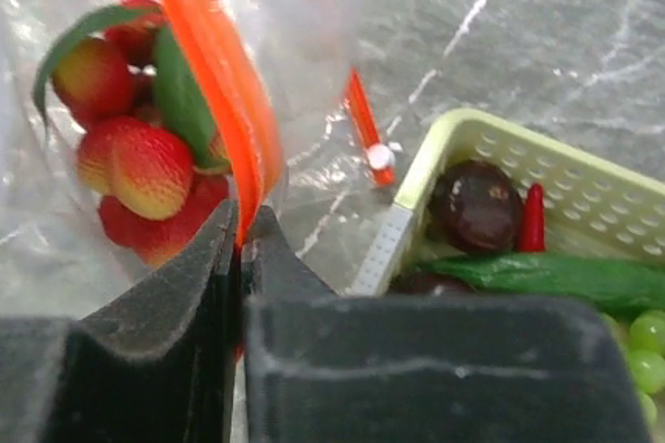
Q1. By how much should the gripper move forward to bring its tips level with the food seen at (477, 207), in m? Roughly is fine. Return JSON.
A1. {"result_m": 0.10}

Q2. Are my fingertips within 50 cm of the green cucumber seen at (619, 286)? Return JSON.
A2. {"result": true}

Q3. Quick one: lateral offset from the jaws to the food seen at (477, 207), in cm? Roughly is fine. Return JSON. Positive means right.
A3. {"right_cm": 11}

